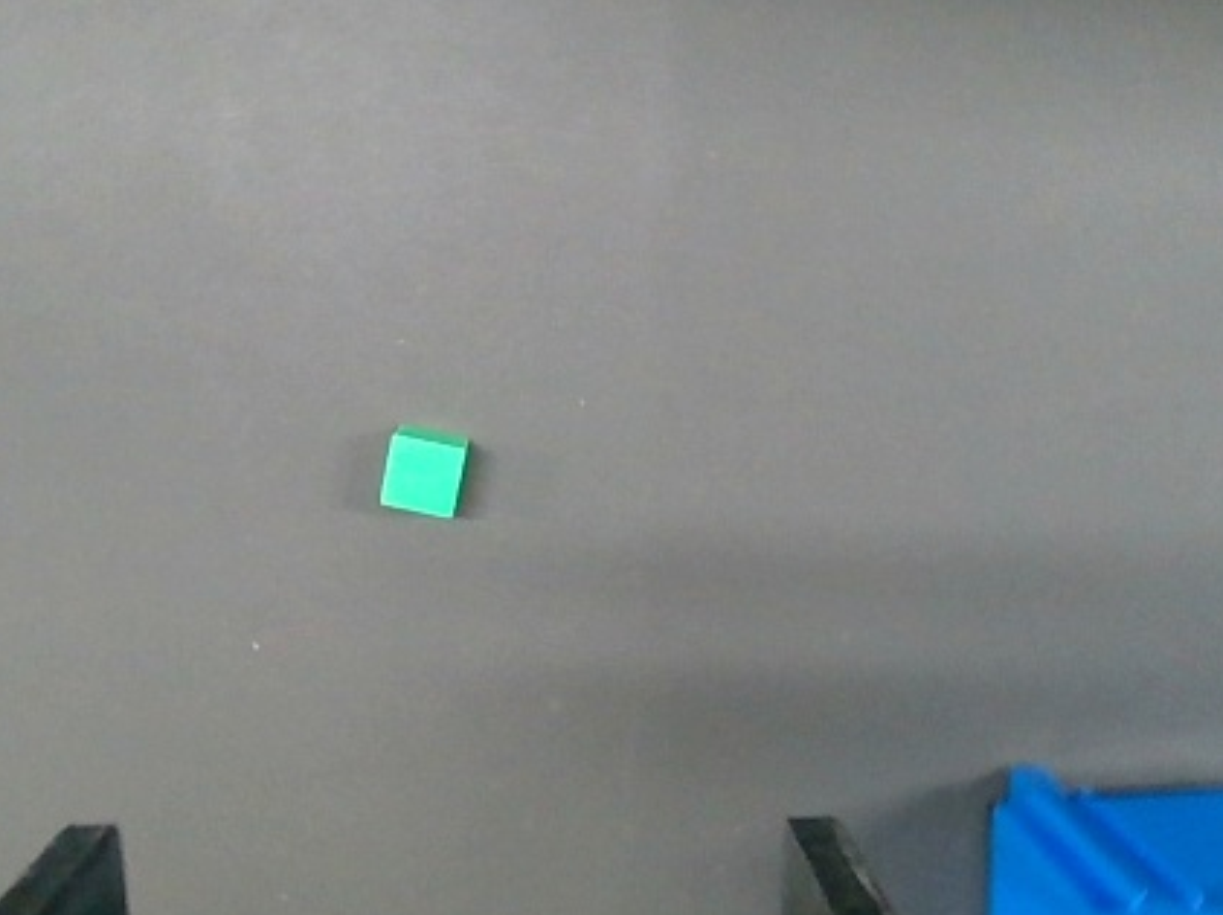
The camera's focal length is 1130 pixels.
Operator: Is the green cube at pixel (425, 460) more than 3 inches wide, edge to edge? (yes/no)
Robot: no
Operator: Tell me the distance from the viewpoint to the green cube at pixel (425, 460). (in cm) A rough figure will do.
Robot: Somewhere near 56 centimetres.
